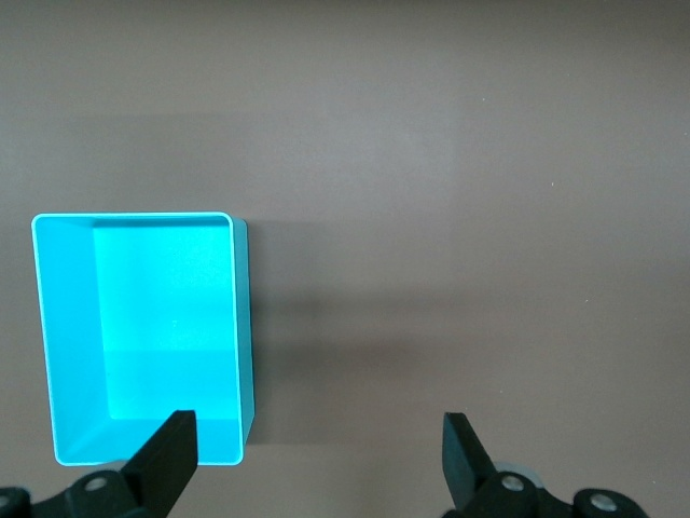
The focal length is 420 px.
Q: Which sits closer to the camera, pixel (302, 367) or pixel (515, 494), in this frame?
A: Pixel (515, 494).
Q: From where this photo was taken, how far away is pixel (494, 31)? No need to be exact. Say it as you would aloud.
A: Fifty-six centimetres.
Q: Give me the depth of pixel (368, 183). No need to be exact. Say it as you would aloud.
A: Fifty-nine centimetres.
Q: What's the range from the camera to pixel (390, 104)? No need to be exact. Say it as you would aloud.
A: Fifty-seven centimetres.
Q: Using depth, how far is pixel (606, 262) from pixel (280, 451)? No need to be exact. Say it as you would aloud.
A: Fifty-six centimetres.
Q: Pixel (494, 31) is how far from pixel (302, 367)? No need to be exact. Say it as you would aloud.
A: Fifty-four centimetres.
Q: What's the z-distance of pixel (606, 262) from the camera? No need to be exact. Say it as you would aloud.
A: Sixty centimetres.
